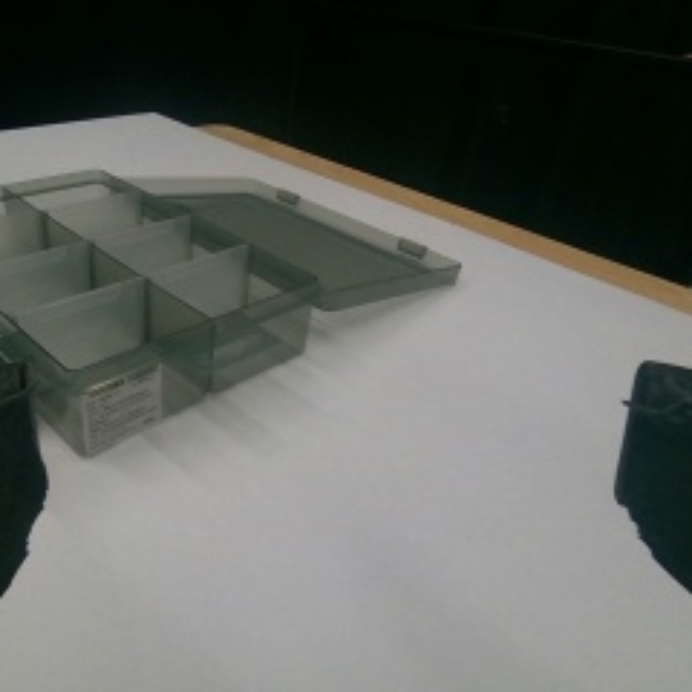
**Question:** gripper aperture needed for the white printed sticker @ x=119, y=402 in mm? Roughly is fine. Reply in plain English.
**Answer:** My estimate is 31 mm.

